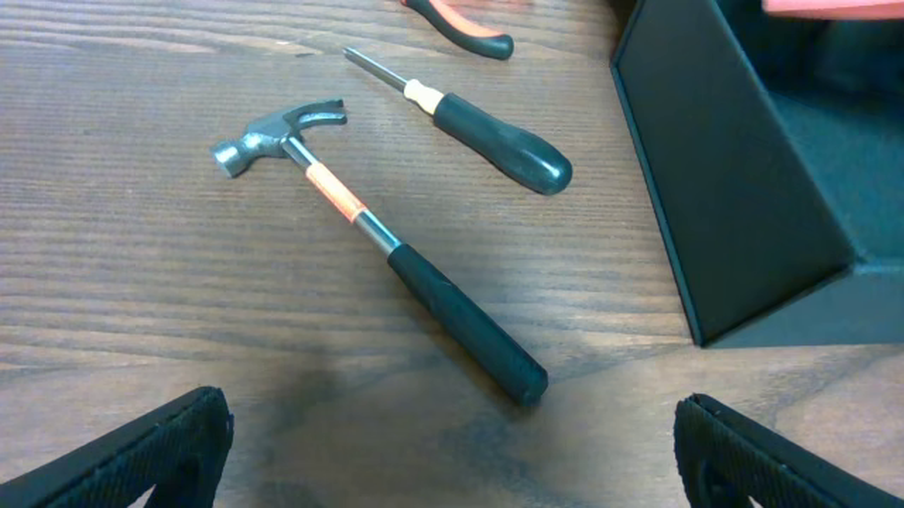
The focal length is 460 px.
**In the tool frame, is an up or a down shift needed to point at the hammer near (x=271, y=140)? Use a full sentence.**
In the tool frame, pointing straight at the hammer near (x=271, y=140) requires the gripper to move up.

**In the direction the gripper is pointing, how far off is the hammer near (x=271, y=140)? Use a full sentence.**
Along where the gripper points, the separation between its tips and the hammer near (x=271, y=140) is 14.7 cm.

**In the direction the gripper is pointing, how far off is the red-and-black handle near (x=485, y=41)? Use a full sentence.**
Along where the gripper points, the separation between its tips and the red-and-black handle near (x=485, y=41) is 22.2 cm.

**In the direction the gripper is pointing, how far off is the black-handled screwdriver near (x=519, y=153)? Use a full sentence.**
Along where the gripper points, the separation between its tips and the black-handled screwdriver near (x=519, y=153) is 14.7 cm.

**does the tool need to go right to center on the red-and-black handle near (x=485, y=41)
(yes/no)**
yes

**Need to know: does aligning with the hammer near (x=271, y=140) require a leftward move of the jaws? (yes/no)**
yes

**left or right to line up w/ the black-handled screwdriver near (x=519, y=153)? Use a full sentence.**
With respect to the fingers, the black-handled screwdriver near (x=519, y=153) is located on the right.

